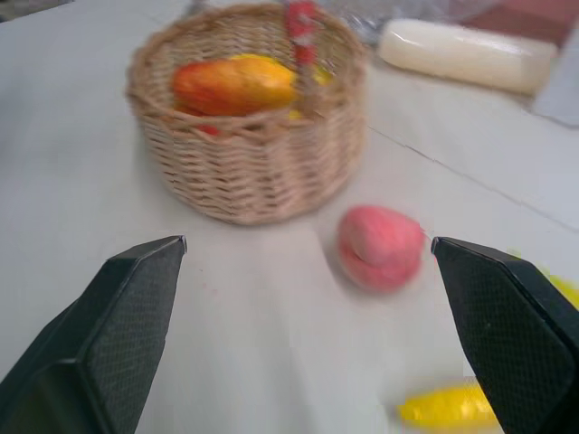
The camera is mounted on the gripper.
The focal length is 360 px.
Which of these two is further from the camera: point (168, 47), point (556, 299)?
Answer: point (168, 47)
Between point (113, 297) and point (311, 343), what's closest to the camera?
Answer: point (113, 297)
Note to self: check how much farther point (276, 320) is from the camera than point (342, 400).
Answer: roughly 3.6 cm
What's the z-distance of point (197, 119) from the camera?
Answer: roughly 23.0 cm
